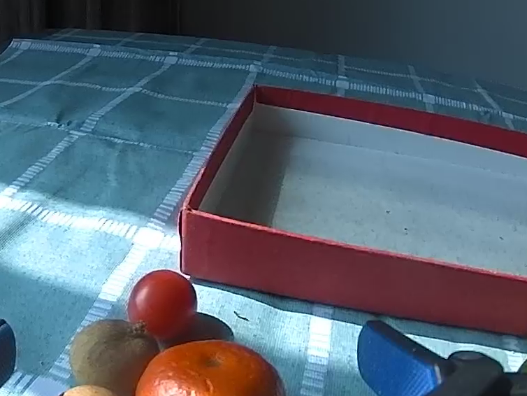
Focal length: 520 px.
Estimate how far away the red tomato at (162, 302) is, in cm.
19.4
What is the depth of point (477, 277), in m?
0.182
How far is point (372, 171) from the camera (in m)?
0.325
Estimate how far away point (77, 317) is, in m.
0.202
